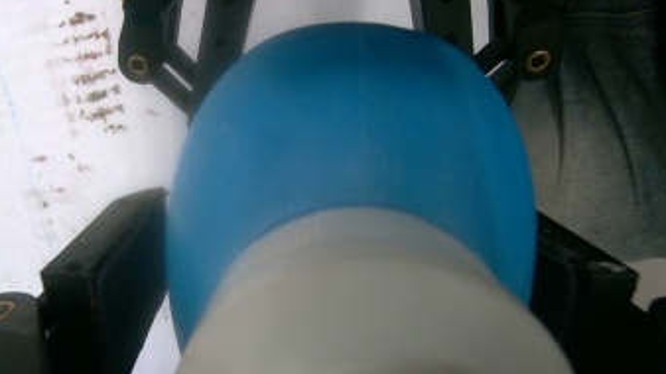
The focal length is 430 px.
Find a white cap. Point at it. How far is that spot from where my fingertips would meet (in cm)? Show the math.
Where the fingertips would meet: pixel (308, 229), depth ≈ 11.4 cm
White cap: pixel (365, 337), depth ≈ 4.7 cm
Ahead = object depth − fingertip depth = 4.7 − 11.4 = -6.7 cm
Right of the fingertips ≈ 0.1 cm
Down from the fingertips ≈ 0.8 cm
Distance = √(ahead² + right² + down²) = √((-6.7)² + 0.1² + 0.8²) = 6.7 cm
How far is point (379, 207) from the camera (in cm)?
6.3
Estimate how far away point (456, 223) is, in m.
0.067
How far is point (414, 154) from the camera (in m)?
0.067
